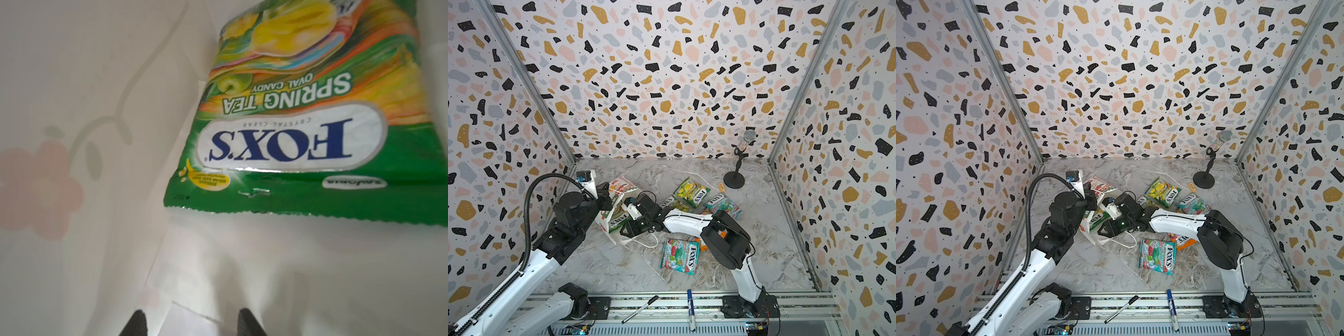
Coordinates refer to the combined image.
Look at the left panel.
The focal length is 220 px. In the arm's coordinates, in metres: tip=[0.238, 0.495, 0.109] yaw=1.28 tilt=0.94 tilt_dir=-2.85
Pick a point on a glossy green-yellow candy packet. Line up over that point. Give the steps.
Glossy green-yellow candy packet: at (307, 137)
Going straight down, the gripper lands at: (235, 305)
Gap right in the image ≈ 0.051 m
Gap up in the image ≈ 0.082 m
Image right, in the arm's axes = (cos(yaw), sin(yaw)) = (cos(1.28), sin(1.28)) = (0.287, 0.958)
Image up, in the arm's axes = (-sin(yaw), cos(yaw)) = (-0.958, 0.287)
Move = gap right × image right + gap up × image up = 0.051 × (0.287, 0.958) + 0.082 × (-0.958, 0.287) = (-0.064, 0.072) m
Target = tip + move = (0.238, 0.495) + (-0.064, 0.072) = (0.174, 0.567) m
Length of the move = √((-0.064)² + 0.072²) = 0.096 m
Lined up to begin with (within 0.02 m)? 0.096 ≥ 0.02, so no
